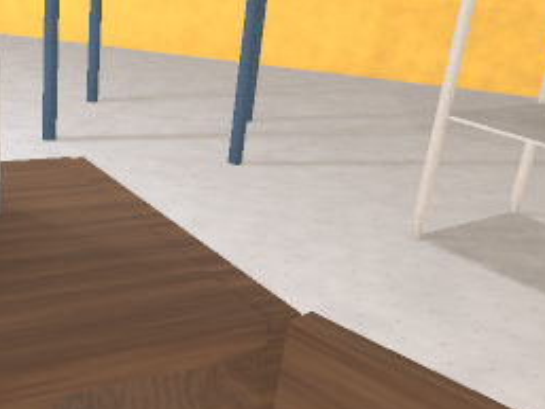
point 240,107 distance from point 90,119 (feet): 1.4
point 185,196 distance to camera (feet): 4.7
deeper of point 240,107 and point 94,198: point 240,107
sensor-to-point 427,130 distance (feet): 7.1
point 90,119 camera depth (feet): 6.1
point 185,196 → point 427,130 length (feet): 3.0
